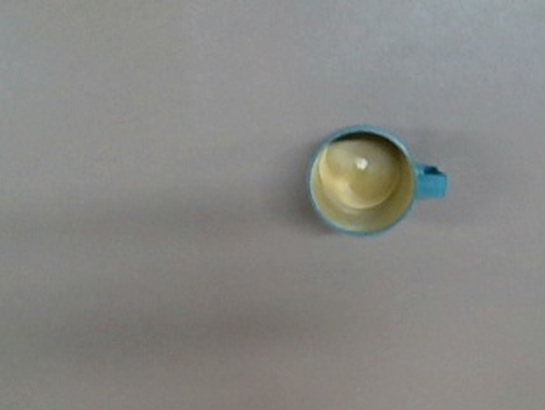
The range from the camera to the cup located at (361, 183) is 59.5 cm.
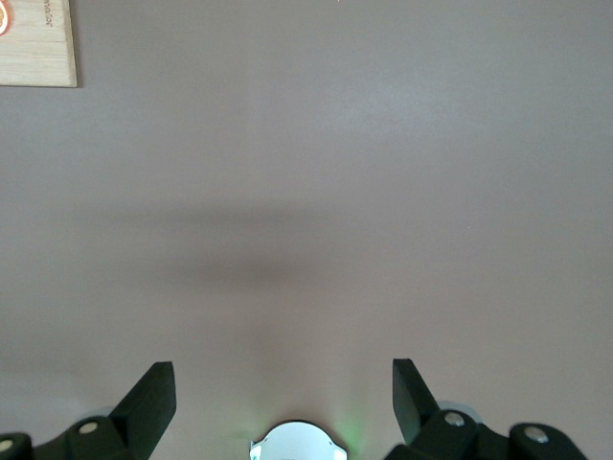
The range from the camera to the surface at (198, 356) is 69.4 cm.
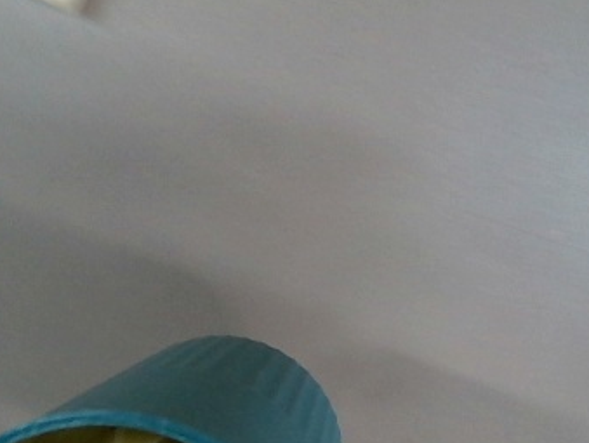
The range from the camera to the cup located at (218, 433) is 12.6 cm.
